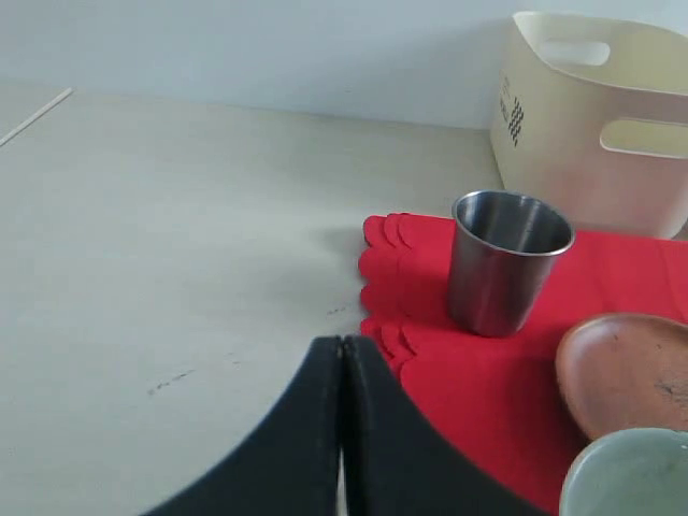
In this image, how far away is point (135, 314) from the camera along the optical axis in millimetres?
366

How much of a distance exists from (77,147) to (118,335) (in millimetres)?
292

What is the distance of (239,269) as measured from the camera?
414mm

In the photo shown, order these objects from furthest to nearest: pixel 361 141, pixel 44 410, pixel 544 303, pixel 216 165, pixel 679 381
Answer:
pixel 361 141
pixel 216 165
pixel 544 303
pixel 679 381
pixel 44 410

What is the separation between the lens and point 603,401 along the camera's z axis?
1.056 feet

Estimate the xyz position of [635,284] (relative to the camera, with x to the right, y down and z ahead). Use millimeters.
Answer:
(234, 40, 425)

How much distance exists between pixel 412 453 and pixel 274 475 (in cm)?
1.9

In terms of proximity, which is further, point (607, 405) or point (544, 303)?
point (544, 303)

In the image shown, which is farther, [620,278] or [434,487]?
[620,278]

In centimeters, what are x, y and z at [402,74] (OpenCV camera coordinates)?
(7.3, -19.1, 63.6)

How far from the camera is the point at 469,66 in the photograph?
0.625 meters

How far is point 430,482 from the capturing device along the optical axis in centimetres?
6.5

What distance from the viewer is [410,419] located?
82 mm

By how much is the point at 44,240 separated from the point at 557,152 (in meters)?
0.427

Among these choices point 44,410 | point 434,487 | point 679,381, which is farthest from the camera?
point 679,381

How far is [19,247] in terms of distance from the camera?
1.366 ft

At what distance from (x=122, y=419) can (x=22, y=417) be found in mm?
54

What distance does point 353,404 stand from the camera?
91 mm

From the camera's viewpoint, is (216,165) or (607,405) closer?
(607,405)

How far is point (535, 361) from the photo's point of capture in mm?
351

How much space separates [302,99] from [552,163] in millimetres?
328

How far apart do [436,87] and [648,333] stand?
382mm

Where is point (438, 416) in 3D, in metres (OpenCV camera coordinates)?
(0.056, 0.106, 0.310)
